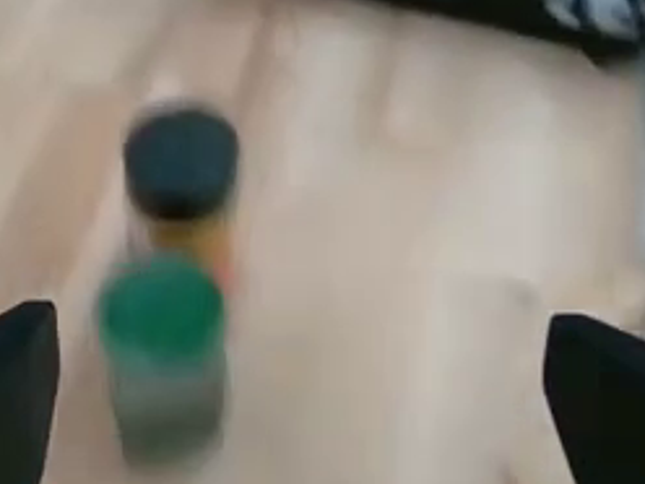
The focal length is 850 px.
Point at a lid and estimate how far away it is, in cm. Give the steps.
Pixel: (180, 144)
Opposite edges: (180, 105), (180, 219)
Apparent span = 219 - 105 = 114 px
Actual span: about 4.5 cm
Depth = focal length * actual span / apparent span = 850 * 4.5 / 114 = 33.6 cm
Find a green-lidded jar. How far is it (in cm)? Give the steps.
Pixel: (162, 300)
Opposite edges: (110, 365), (222, 345)
Apparent span = sqrt((222 - 110)^2 + (365 - 345)^2) = 114 px
Actual span: about 3.8 cm
Depth = focal length * actual span / apparent span = 850 * 3.8 / 114 = 28.3 cm
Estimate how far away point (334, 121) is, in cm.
47.0
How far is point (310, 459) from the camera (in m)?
0.367
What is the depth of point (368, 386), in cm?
38.6
